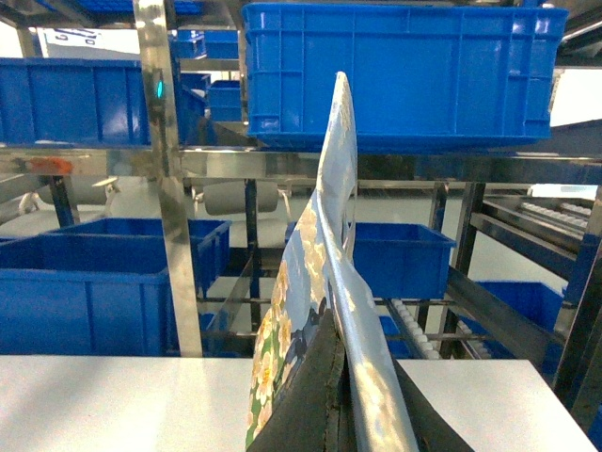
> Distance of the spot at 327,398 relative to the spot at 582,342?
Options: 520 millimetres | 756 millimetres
756 millimetres
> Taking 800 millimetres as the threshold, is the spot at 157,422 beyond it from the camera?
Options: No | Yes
No
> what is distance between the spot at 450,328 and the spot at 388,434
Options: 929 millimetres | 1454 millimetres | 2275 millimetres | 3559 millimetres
1454 millimetres
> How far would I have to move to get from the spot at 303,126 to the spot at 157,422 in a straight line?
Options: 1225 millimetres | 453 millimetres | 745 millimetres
453 millimetres
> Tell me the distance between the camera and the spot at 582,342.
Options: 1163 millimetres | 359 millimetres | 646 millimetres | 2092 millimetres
646 millimetres
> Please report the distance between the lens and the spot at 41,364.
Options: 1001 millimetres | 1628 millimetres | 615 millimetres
615 millimetres
